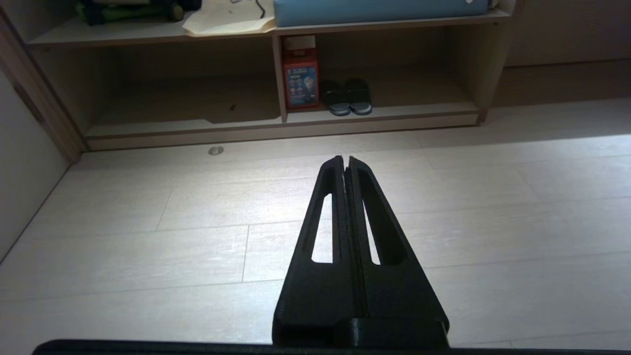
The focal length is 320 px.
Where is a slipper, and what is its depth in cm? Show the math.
Position in the image: (333, 94)
Edges: (322, 101), (347, 95)
Size in the image = sqrt((347 - 322)^2 + (101 - 95)^2) = 26 px
True size ≈ 11.0 cm
Distance = focal length * true size / size in the image = 320 * 11.0 / 26 = 135.4 cm
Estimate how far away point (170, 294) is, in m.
0.818
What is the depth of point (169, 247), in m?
0.928
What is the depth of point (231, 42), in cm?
151.1
